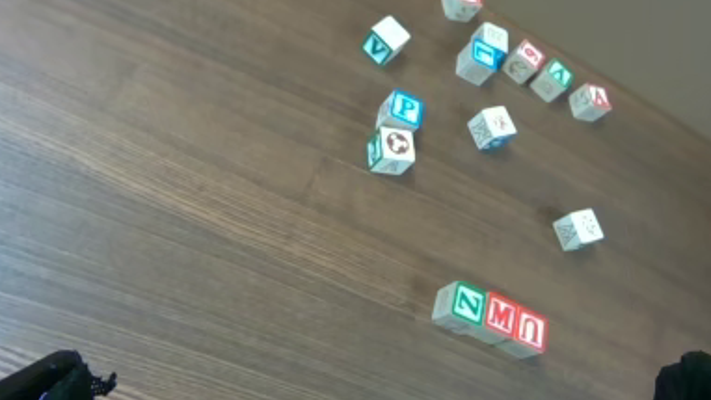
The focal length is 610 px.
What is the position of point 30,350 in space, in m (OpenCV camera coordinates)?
(-0.194, 0.090, 0.374)

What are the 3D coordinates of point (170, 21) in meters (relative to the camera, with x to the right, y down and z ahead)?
(-0.153, -0.149, 0.503)

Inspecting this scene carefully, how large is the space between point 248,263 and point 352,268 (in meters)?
0.082

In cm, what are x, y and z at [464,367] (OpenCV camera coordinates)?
(8.8, 13.3, 48.4)

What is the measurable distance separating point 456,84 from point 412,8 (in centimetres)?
9.7

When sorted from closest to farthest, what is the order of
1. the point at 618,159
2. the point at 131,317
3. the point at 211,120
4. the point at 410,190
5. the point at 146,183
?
the point at 131,317 < the point at 146,183 < the point at 211,120 < the point at 410,190 < the point at 618,159

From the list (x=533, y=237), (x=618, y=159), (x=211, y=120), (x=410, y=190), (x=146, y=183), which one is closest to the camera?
(x=146, y=183)

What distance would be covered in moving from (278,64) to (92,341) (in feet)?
0.883

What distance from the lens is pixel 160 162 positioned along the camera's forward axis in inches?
17.78

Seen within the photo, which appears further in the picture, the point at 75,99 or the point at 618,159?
the point at 618,159

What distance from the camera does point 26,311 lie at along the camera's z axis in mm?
381

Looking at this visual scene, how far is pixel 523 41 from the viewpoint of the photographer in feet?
2.071

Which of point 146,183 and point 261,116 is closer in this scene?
point 146,183

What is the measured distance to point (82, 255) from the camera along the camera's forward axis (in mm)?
406

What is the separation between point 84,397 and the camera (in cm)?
9.9

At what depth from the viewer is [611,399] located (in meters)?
0.530

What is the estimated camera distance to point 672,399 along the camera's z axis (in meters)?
0.096

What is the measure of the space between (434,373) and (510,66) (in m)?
0.339

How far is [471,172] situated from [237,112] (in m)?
0.224

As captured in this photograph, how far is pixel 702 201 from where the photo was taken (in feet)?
2.275

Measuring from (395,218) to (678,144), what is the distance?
16.82 inches

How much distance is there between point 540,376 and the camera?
510 mm

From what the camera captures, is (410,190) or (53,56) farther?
(410,190)
